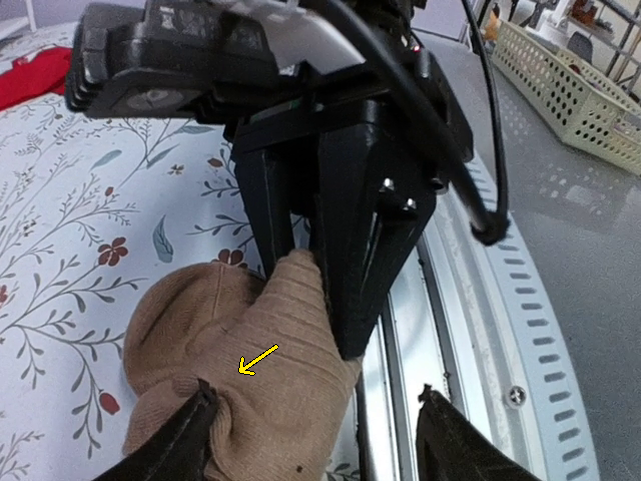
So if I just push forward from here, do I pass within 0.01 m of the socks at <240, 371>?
No.
